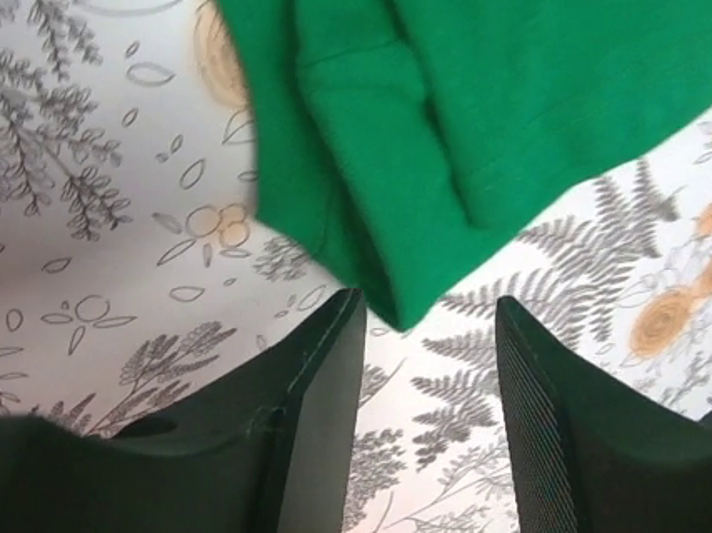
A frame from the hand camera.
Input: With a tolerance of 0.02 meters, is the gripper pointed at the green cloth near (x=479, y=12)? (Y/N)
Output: N.
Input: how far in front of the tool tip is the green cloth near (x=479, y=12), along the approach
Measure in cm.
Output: Something like 6.8 centimeters.
